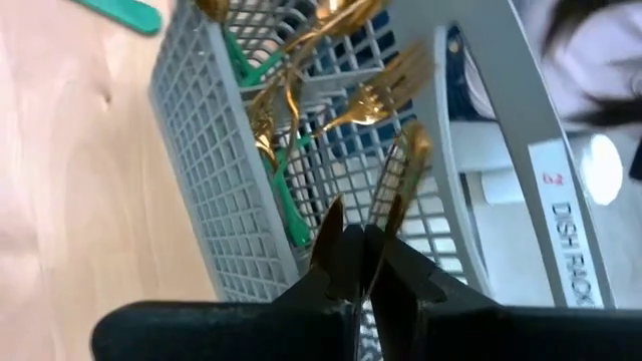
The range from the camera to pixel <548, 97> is 4.9 in.
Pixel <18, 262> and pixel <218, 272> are 4.2 in apart.
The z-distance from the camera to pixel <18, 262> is 6.9 in.
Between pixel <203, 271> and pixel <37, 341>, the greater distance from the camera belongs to pixel <203, 271>.
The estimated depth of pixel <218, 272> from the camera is 8.6 in.
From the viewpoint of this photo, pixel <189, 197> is 8.8 in away.
